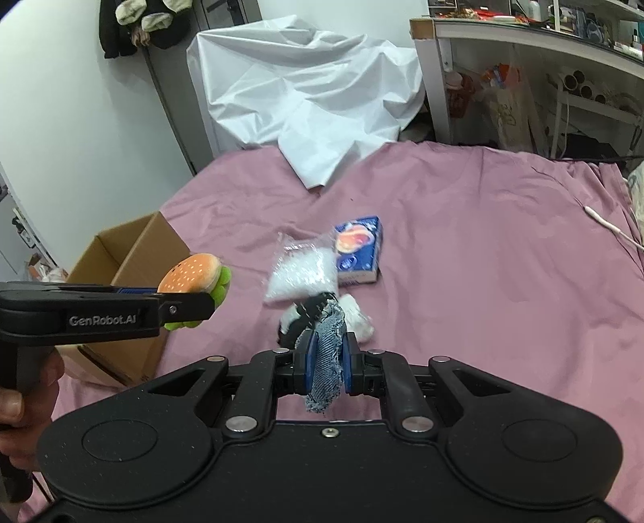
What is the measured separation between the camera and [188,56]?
0.642 m

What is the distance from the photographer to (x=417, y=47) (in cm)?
40.8

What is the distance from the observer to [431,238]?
1.022 feet

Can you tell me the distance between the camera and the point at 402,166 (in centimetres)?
42.8

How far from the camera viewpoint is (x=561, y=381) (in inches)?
6.66

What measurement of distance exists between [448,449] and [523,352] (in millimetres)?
209

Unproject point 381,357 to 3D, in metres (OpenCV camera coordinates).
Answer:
(0.018, 0.031, 0.098)

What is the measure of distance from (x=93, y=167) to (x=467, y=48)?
5.256 ft

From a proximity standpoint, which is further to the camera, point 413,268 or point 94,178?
point 94,178

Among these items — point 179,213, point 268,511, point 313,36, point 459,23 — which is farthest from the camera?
point 313,36

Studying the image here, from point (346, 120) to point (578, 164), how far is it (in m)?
0.491

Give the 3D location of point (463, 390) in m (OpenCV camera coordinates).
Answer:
(0.035, 0.033, 0.068)

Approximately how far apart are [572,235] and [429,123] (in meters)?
0.497

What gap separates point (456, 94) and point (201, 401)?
0.762 meters

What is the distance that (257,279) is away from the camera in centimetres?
33.6

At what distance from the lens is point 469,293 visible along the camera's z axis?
255mm

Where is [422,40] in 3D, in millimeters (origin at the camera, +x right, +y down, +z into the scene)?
(158, -384, 385)

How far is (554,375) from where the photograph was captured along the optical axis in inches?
6.95

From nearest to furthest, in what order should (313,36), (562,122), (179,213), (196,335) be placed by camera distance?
(196,335), (179,213), (562,122), (313,36)

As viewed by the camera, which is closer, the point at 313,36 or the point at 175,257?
the point at 175,257

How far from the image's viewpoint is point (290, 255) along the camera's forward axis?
320 mm

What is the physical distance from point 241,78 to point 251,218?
501 millimetres

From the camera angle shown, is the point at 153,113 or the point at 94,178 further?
the point at 153,113
